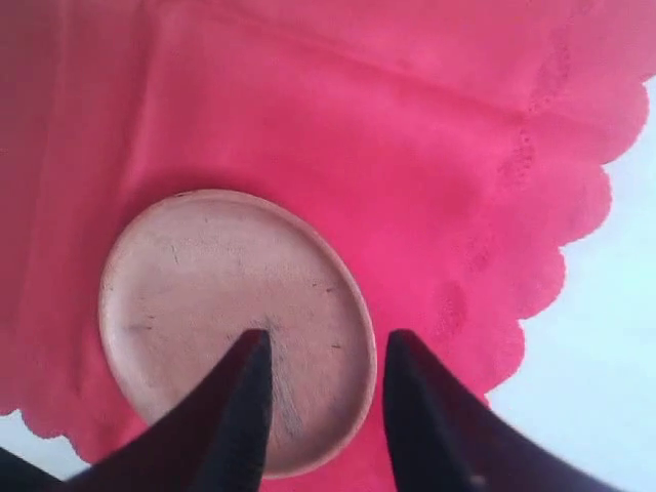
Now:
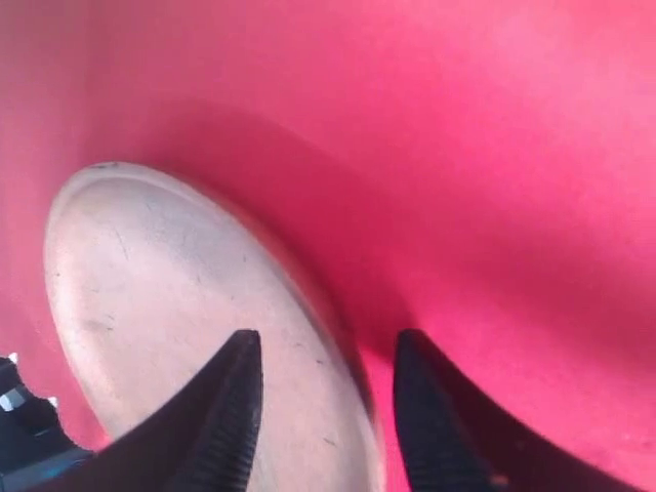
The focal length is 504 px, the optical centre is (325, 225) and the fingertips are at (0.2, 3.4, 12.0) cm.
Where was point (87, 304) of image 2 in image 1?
[131, 312]
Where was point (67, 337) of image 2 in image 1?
[110, 341]
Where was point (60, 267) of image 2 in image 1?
[115, 282]
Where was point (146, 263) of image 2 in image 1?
[194, 263]
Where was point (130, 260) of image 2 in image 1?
[180, 264]
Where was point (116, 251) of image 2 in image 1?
[168, 260]
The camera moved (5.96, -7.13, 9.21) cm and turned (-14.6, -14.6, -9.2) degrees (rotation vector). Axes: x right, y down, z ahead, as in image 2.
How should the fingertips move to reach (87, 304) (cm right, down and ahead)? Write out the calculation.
In image 1: (131, 312)
Lens distortion: small
With the camera's turn undone = (131, 312) rotated by (14.6, 14.6, 9.2) degrees = (268, 161)
Disparity in x = 268 − 87 = 181 px
Pixels from centre = 268 − 325 = -57 px
Depth = (focal length × move right − pixels from centre × move ahead) / disparity = (504 × 5.96 − (-57) × 9.21) / 181 = (3003.84 − (-524.97)) / 181 = 3528.81 / 181 = 19.5 cm
Right of the camera = (x − centre x) × depth / focal length = (87 − 325) × 19.5 / 504 = -9.2 cm
Down from the camera = (y − centre y) × depth / focal length = (304 − 225) × 19.5 / 504 = 3.1 cm
Offset = (right, down, depth) − fingertips = (-9.2, 3.1, 19.5) − (0.2, 3.4, 12.0) = (-9.4, -0.3, 7.5) cm
Between the fingers? no
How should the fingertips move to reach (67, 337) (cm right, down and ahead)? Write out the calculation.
In image 1: (110, 341)
Lens distortion: small
With the camera's turn undone = (110, 341) rotated by (14.6, 14.6, 9.2) degrees = (248, 184)
Disparity in x = 248 − 67 = 181 px
Pixels from centre = 248 − 325 = -77 px
Depth = (focal length × move right − pixels from centre × move ahead) / disparity = (504 × 5.96 − (-77) × 9.21) / 181 = (3003.84 − (-709.17)) / 181 = 3713.01 / 181 = 20.5 cm
Right of the camera = (x − centre x) × depth / focal length = (67 − 325) × 20.5 / 504 = -10.5 cm
Down from the camera = (y − centre y) × depth / focal length = (337 − 225) × 20.5 / 504 = 4.6 cm
Offset = (right, down, depth) − fingertips = (-10.5, 4.6, 20.5) − (0.2, 3.4, 12.0) = (-10.7, 1.2, 8.5) cm
Between the fingers? no
